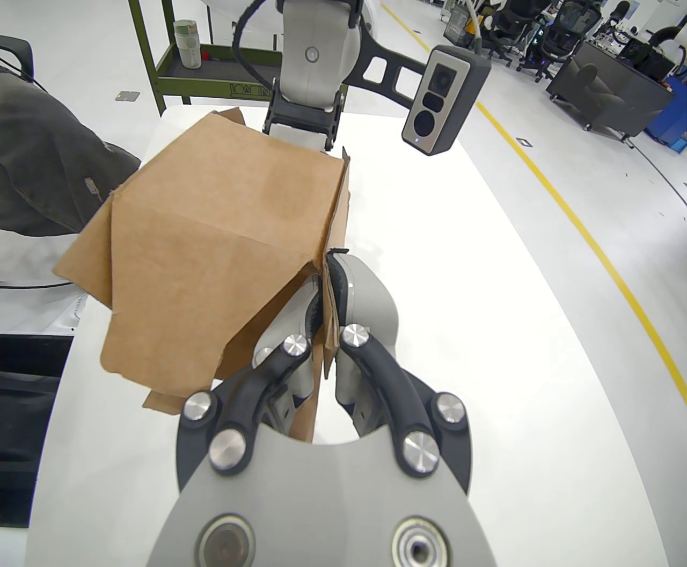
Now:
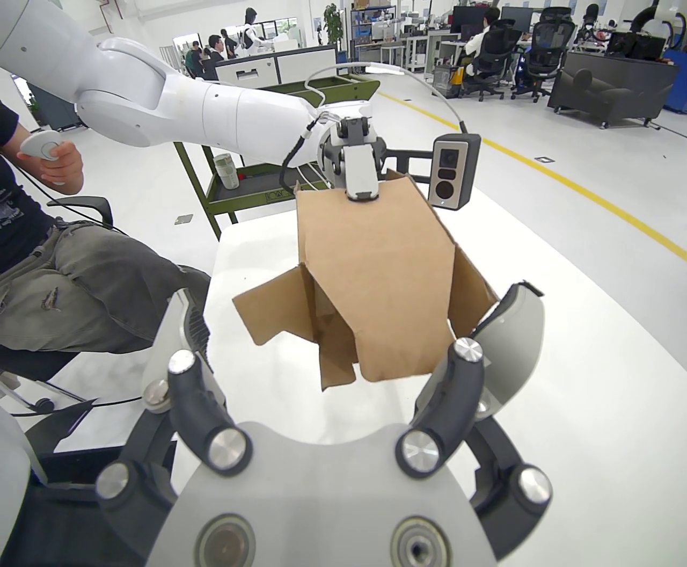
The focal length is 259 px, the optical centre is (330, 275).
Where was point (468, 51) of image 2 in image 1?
[492, 2]
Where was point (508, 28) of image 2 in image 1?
out of view
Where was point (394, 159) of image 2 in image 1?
[383, 62]
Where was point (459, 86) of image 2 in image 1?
[472, 36]
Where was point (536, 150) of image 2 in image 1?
[520, 130]
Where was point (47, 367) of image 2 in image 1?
out of view
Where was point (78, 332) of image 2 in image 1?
out of view
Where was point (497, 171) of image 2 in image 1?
[480, 140]
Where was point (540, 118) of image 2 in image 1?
[535, 100]
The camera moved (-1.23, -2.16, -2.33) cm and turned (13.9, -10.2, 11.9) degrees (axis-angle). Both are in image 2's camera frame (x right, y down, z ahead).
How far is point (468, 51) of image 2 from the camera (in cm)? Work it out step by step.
Same point in image 1: (492, 2)
Lens distortion: too large to triangulate
Depth by eye ≈ 327.5 cm
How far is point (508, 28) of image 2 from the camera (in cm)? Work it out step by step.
Same point in image 1: out of view, so can't triangulate
Depth by eye ≈ 289.0 cm
